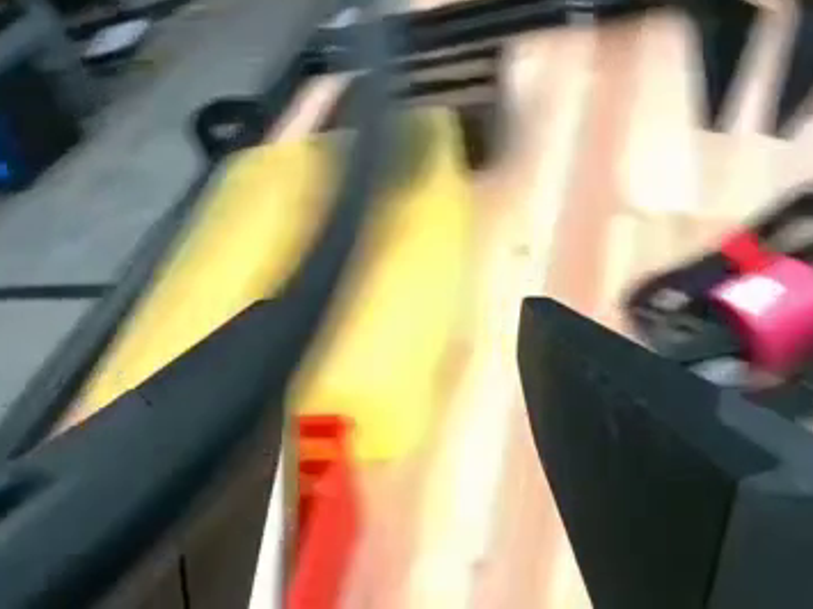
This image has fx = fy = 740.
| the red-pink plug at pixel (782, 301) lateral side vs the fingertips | right |
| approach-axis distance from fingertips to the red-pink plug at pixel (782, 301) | 20 centimetres |
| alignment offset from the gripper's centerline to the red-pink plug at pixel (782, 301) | right 19 centimetres, down 10 centimetres |
